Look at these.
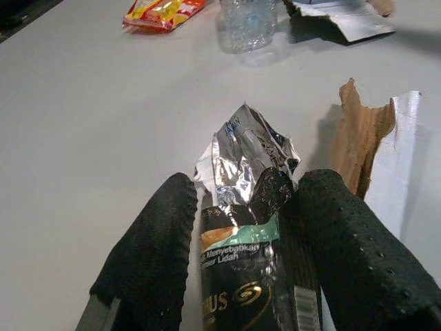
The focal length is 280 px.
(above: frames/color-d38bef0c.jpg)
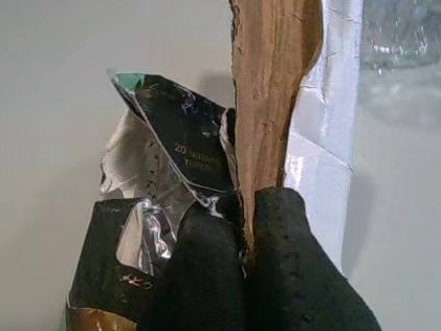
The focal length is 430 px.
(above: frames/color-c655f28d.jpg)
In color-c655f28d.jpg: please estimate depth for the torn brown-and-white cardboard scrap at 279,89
12.6 cm.
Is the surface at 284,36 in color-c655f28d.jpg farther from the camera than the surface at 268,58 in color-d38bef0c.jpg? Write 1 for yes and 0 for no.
0
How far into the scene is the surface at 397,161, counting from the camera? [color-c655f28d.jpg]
15.4 cm.
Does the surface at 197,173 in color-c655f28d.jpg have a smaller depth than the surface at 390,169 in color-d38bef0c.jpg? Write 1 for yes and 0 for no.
1
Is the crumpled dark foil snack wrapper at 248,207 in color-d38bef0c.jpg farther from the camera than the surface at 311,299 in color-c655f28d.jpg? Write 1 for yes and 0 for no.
1
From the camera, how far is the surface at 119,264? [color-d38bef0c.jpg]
6.3 cm.
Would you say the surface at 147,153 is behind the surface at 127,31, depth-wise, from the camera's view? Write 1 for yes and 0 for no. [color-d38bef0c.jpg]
0
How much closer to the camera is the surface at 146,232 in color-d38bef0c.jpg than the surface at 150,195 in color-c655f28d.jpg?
4.8 cm.
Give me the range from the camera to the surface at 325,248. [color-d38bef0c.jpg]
7.6 cm.
